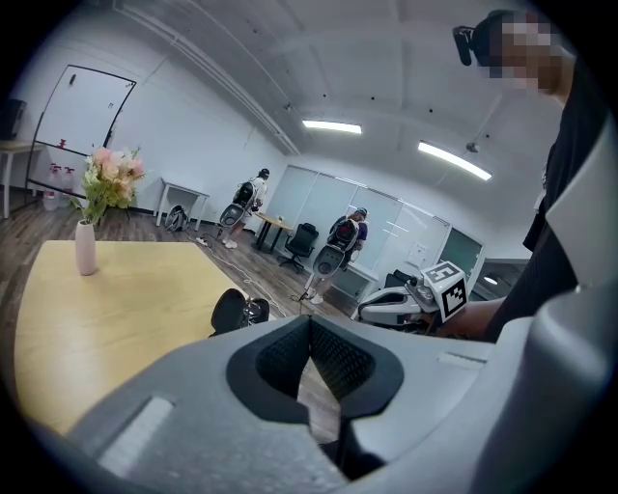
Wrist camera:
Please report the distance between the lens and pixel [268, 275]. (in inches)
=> 94.2 inches
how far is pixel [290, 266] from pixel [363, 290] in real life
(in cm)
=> 170.1 centimetres
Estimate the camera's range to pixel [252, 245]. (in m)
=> 3.378 metres
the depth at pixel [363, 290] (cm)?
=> 292.0 centimetres
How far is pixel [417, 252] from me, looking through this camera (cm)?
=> 267.0 centimetres
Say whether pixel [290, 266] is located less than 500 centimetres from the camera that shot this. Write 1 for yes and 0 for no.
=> 1
